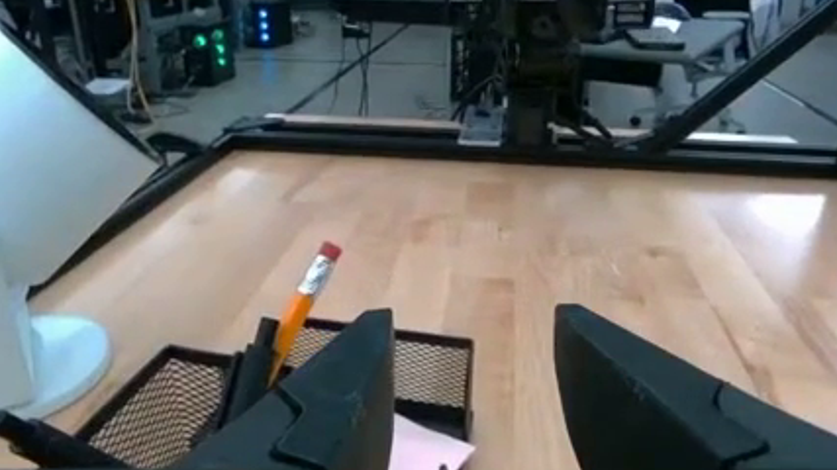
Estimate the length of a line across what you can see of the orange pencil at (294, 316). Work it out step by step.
Actual span ≈ 4.2 cm
Edges: (272, 360), (332, 245)
Apparent span = sqrt((332 - 272)^2 + (360 - 245)^2) = 130 px
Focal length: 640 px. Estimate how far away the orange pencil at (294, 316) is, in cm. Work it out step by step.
Distance = focal length * actual span / apparent span = 640 * 4.2 / 130 = 20.7 cm
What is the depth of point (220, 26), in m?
4.651
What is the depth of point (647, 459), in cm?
7.1
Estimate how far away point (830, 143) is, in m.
0.769
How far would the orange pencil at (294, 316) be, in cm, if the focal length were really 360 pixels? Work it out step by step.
Distance = focal length * actual span / apparent span = 360 * 4.2 / 130 = 11.6 cm
